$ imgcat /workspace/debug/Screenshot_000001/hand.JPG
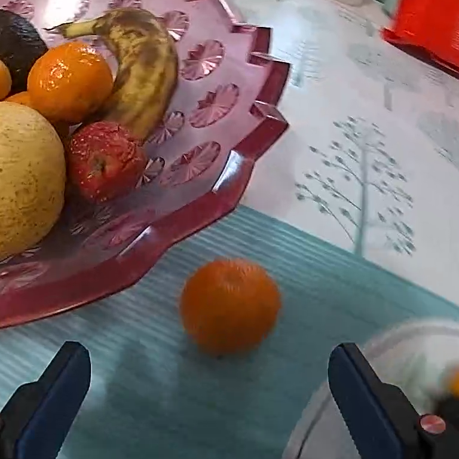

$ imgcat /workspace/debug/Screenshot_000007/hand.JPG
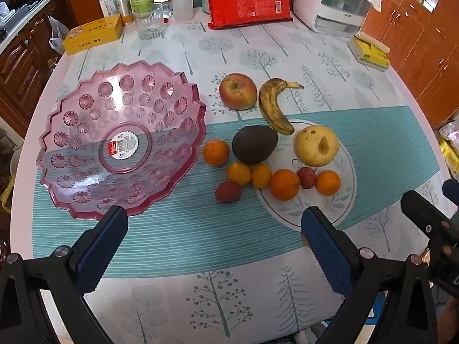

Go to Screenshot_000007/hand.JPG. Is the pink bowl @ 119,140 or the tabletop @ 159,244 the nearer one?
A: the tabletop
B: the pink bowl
A: the tabletop
